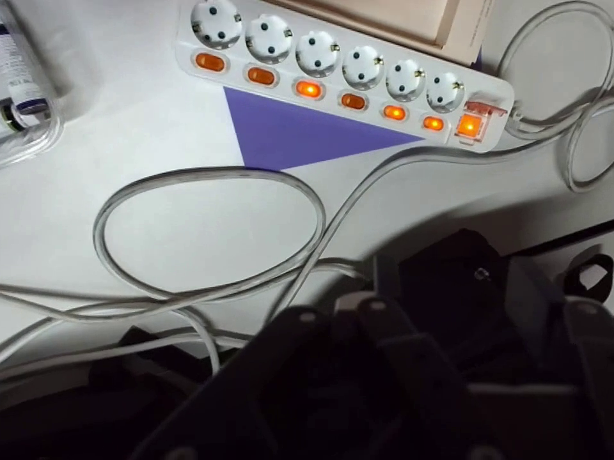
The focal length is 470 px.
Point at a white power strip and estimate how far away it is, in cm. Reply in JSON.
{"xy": [279, 55], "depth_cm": 41.1}
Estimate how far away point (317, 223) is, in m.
0.509
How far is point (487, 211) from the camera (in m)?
0.562
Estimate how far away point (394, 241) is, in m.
0.546
